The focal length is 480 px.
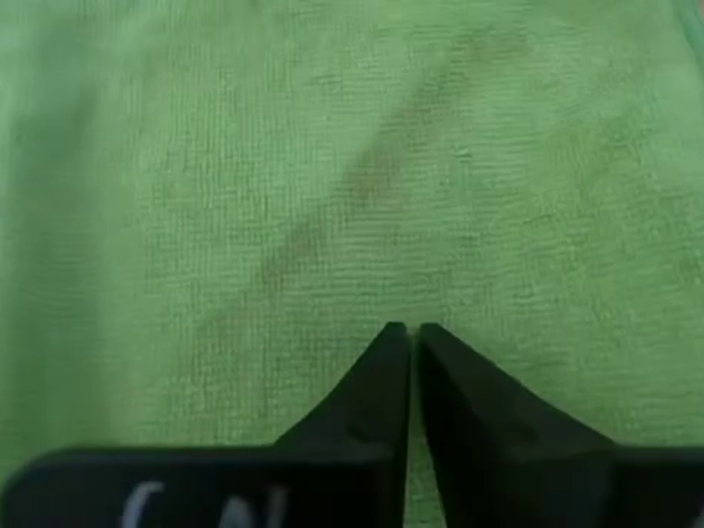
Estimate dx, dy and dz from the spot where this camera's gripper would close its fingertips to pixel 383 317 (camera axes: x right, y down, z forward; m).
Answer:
(-0.009, -0.006, 0.007)

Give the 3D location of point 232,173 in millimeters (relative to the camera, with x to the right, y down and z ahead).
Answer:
(-31, -24, 129)

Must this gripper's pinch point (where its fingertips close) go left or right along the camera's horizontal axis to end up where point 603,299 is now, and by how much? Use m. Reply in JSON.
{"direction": "right", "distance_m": 0.043}

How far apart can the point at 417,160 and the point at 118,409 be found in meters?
0.096

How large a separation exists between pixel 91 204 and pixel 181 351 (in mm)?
49

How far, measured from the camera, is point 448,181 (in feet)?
0.404

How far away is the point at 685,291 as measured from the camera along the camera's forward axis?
108 mm

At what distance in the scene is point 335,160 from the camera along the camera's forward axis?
0.127 metres

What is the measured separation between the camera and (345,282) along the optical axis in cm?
11.8

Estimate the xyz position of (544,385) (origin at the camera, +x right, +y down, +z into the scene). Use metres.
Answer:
(0.044, 0.028, 0.106)

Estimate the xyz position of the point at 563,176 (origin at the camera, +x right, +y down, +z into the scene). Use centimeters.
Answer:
(5.5, -2.3, 12.0)

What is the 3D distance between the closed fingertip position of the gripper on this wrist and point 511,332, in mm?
21

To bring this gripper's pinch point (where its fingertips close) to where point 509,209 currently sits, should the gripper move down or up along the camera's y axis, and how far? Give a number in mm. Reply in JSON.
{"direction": "up", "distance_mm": 33}

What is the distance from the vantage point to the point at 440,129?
0.128 meters

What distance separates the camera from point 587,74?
12.9 cm

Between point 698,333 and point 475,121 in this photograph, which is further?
point 475,121

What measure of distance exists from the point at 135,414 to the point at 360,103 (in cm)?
9.7

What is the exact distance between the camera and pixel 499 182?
4.78 inches

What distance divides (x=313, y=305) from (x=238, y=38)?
8.4 centimetres

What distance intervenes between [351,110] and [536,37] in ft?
0.190

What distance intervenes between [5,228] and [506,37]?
146 mm

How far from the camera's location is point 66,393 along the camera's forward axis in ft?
0.383

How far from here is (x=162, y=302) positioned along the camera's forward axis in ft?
0.396
